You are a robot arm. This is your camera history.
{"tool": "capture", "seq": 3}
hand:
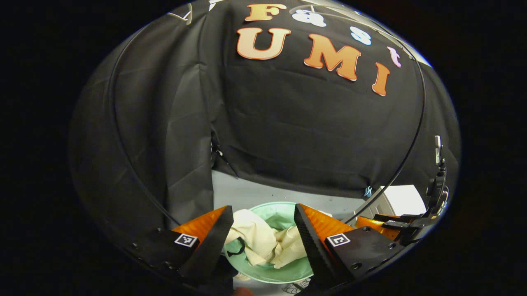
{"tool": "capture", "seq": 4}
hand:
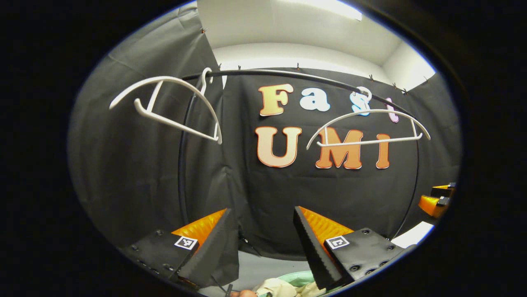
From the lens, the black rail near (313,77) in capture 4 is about 27.9 cm away.
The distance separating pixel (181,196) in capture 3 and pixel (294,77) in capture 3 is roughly 107.1 cm.
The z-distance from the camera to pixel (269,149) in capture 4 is 94.6 cm.
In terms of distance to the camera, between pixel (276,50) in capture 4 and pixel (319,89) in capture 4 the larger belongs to pixel (276,50) in capture 4.
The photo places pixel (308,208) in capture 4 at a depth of 85.6 cm.
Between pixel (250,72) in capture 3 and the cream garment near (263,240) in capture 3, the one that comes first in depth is the cream garment near (263,240) in capture 3.
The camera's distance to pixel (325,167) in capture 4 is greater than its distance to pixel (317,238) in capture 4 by 75.1 cm.
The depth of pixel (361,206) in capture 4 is 73.2 cm.
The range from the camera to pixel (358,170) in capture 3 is 91.9 cm.
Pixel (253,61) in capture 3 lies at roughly 63.0 cm from the camera.
